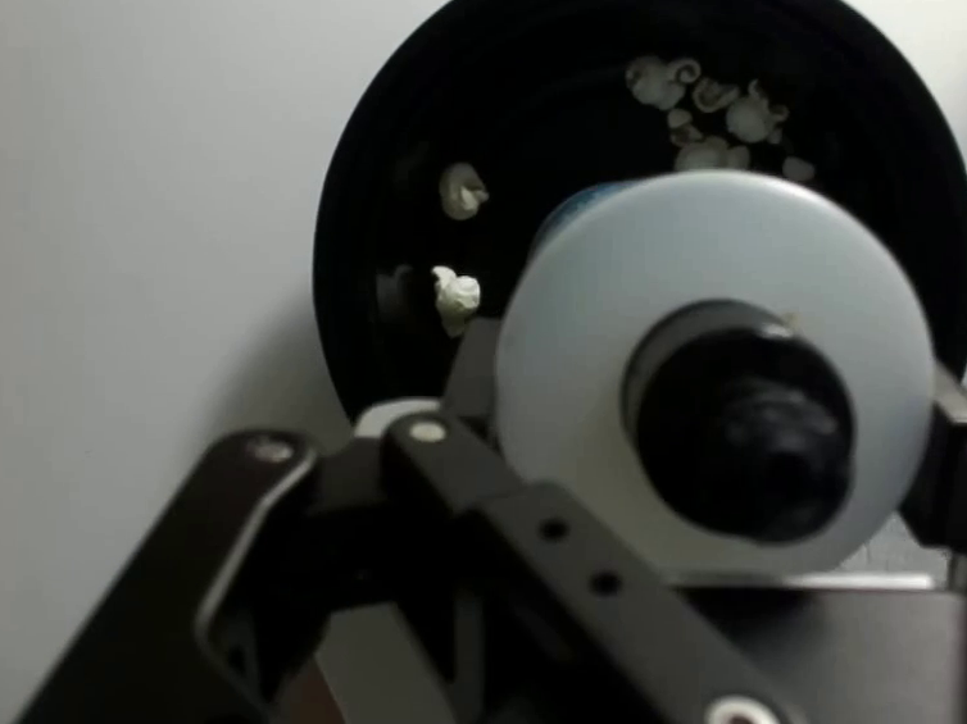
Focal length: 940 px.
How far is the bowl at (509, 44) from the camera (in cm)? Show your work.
Physical size ≈ 17.1 cm
Opposite edges: (324, 187), (954, 143)
Size in the image = √((954 - 324)² + (187 - 143)²) = 632 px
Distance = focal length × physical size / size in the image = 940 × 17.1 / 632 = 25.4 cm
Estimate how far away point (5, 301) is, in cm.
34.1
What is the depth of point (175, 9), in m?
0.323
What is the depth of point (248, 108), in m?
0.324
